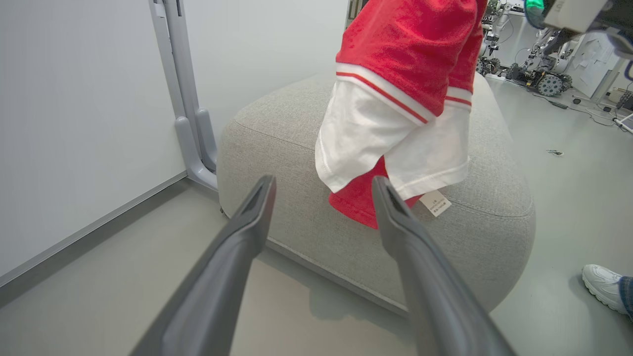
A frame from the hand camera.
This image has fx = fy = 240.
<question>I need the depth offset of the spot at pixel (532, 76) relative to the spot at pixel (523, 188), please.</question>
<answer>Estimated 2.061 metres.</answer>
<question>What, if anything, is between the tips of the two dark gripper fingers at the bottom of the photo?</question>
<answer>Nothing is gripped between them</answer>
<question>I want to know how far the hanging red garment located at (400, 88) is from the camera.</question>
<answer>That's 0.202 metres.</answer>
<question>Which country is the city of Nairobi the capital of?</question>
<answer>Kenya</answer>
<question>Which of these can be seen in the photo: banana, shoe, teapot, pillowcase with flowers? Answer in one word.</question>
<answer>Shoe</answer>
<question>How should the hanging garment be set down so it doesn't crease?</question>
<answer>Lower it slowly and spread it flat</answer>
